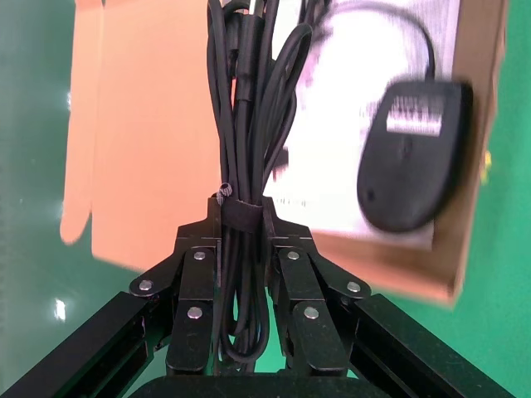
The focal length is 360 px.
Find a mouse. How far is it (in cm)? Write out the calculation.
Location: (411, 158)
Edges: (392, 232), (431, 80)
Size in pixels = √((431 - 392)² + (232 - 80)²) = 157 px
Real size ≈ 10.3 cm
Distance = focal length · real size / size in pixels = 360 · 10.3 / 157 = 23.6 cm
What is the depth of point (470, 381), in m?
0.077
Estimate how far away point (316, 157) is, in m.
0.289
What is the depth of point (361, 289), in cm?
10.8
